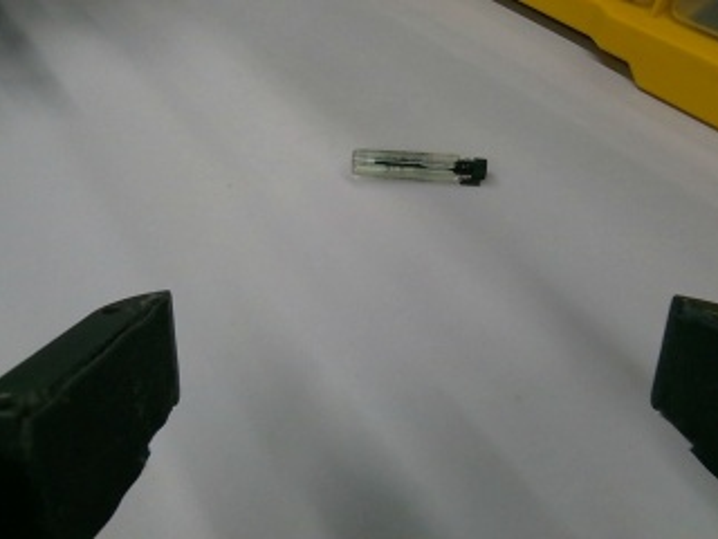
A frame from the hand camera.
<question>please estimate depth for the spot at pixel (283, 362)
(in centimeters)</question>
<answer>15.4 centimeters</answer>
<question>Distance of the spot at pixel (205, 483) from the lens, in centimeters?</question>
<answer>13.6 centimeters</answer>
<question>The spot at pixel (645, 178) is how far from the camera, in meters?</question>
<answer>0.188 meters</answer>
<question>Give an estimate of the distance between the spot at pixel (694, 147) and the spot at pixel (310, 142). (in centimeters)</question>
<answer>15.8 centimeters</answer>
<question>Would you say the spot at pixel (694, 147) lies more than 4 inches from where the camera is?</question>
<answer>yep</answer>
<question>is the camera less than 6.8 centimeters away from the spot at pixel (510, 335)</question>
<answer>nope</answer>
